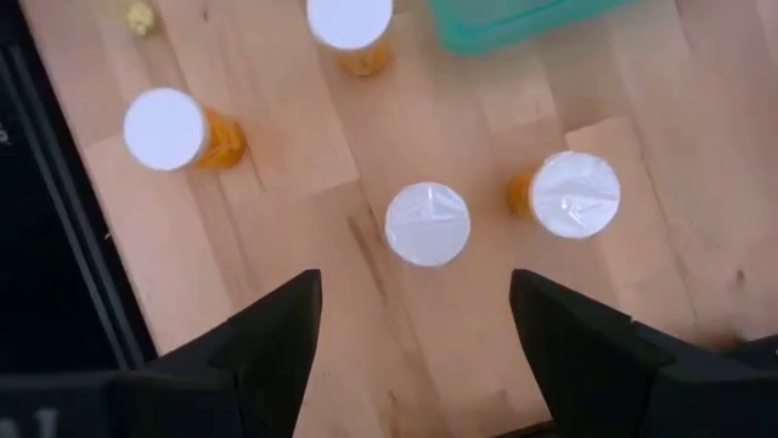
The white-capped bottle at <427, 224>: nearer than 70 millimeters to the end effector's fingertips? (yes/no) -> no
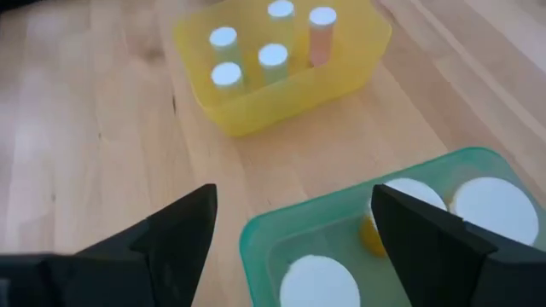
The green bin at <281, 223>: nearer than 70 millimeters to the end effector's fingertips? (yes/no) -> no
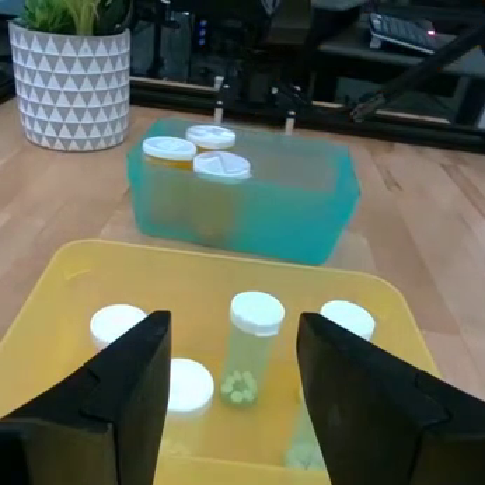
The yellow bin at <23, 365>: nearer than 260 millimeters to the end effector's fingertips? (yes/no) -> yes
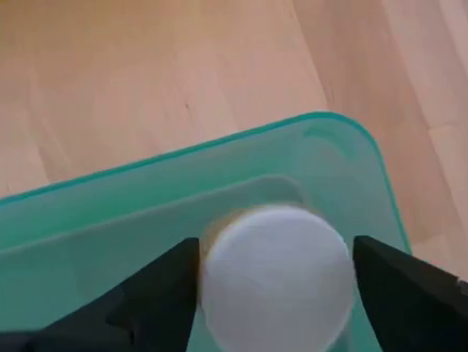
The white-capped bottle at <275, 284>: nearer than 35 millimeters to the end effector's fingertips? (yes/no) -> yes
